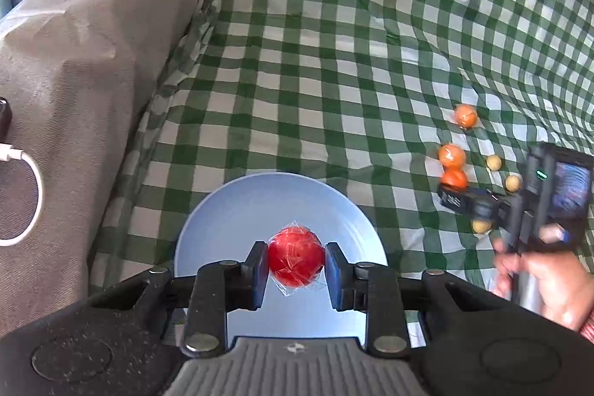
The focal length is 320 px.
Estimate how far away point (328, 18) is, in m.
0.513
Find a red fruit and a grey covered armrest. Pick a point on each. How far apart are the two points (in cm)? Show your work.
Red fruit: pixel (296, 250), depth ≈ 13.4 cm
Grey covered armrest: pixel (76, 60), depth ≈ 20.3 cm
Gap in the image plane ≈ 21.8 cm
Depth gap = 20.3 − 13.4 = 6.9 cm
Total distance = √(gap in the image plane² + depth gap²) = √(21.8² + 6.9²) = 22.9 cm
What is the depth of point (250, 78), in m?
0.434
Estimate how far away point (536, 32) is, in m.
0.531
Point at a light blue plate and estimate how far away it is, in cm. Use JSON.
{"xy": [251, 208], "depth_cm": 31.7}
